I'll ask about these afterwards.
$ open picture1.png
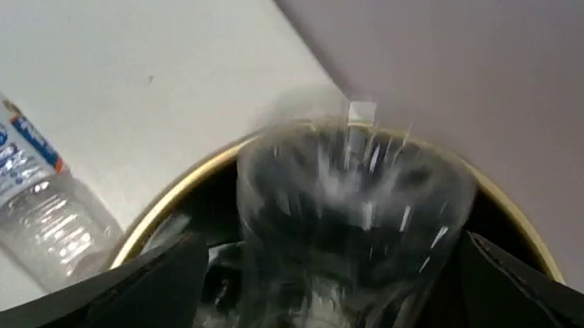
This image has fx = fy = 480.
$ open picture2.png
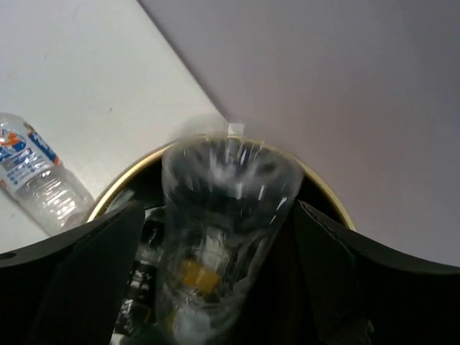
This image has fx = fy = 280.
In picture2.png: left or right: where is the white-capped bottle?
Left.
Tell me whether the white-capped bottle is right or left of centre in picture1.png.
Left.
